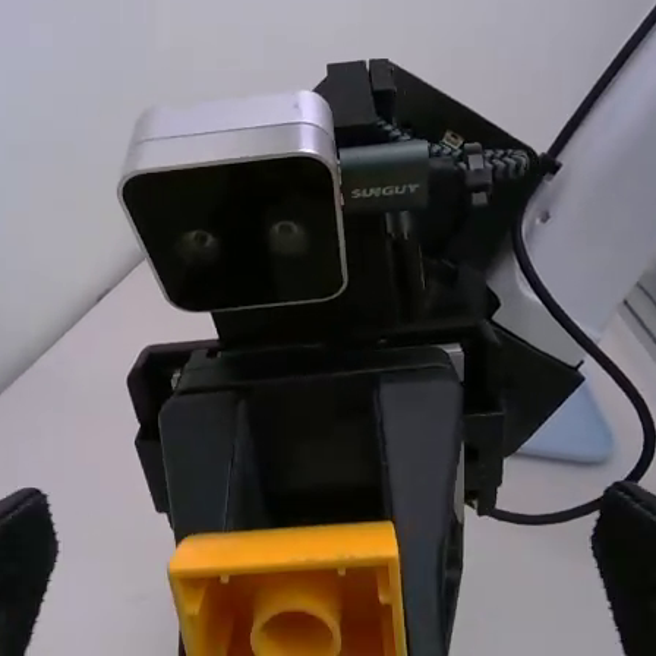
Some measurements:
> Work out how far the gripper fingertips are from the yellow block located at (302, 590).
0.5 in
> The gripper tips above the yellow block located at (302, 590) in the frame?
yes
